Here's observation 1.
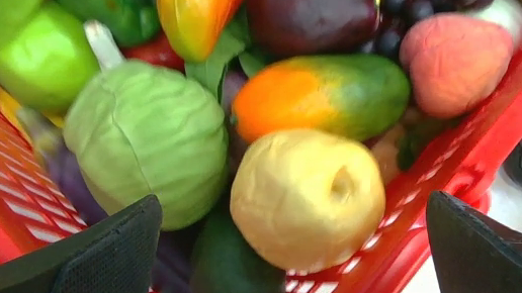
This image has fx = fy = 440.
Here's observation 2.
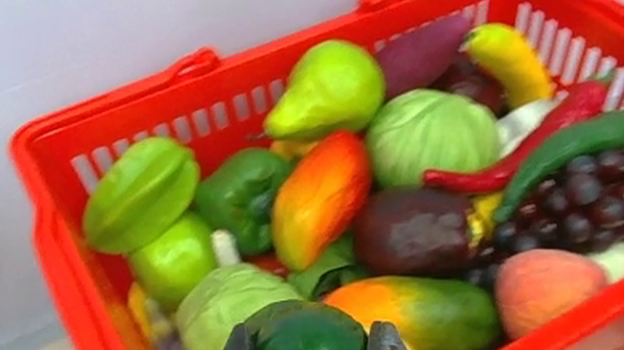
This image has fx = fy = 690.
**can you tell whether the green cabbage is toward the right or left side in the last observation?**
right

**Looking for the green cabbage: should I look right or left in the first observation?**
left

